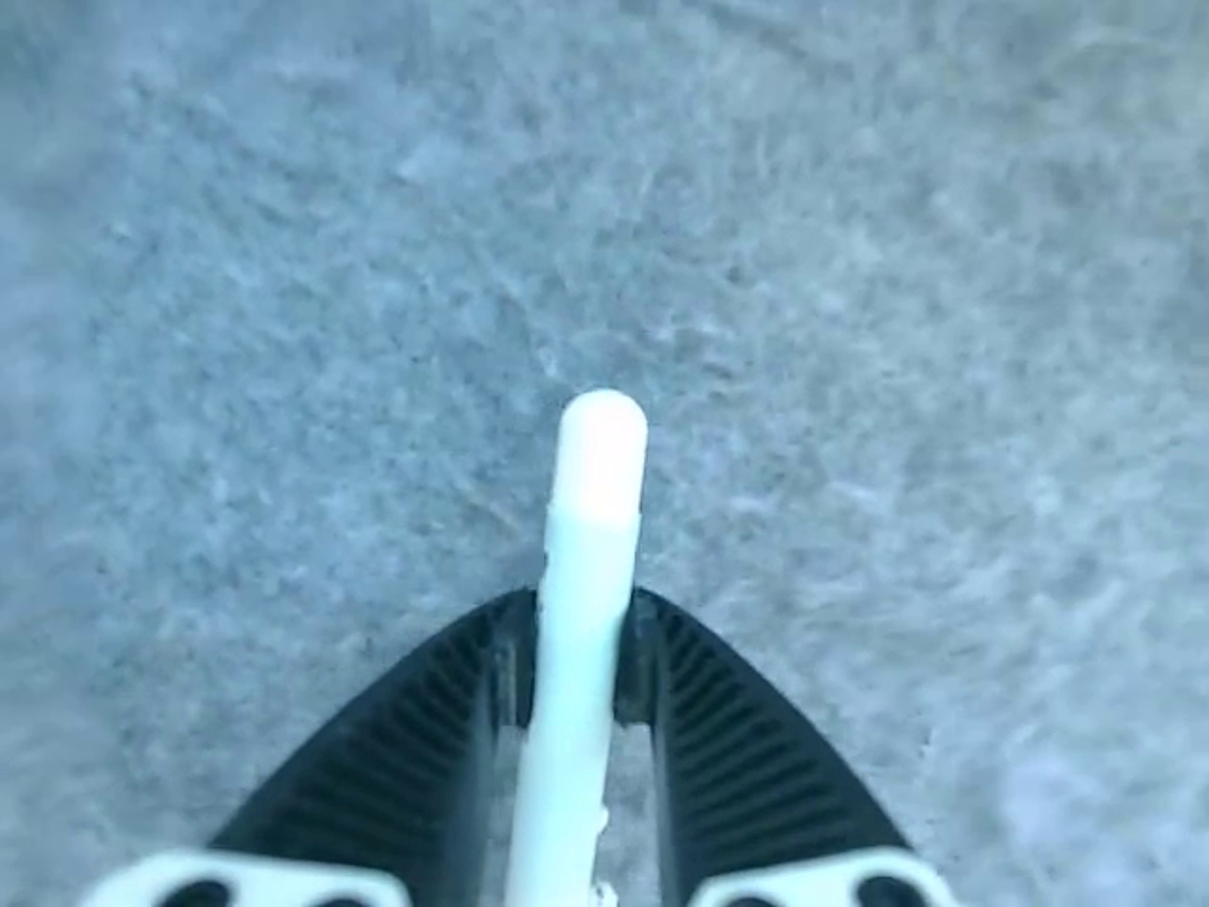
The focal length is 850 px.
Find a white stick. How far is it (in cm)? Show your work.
Location: (594, 518)
Edge pixels: (538, 646), (617, 655)
Span in the image = √((617 − 538)² + (655 − 646)²) = 80 px
Real span ≈ 1.2 cm
Depth = focal length × real span / span in the image = 850 × 1.2 / 80 = 12.8 cm
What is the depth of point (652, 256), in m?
0.128
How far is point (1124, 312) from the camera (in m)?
0.127
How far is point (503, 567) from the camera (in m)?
0.140
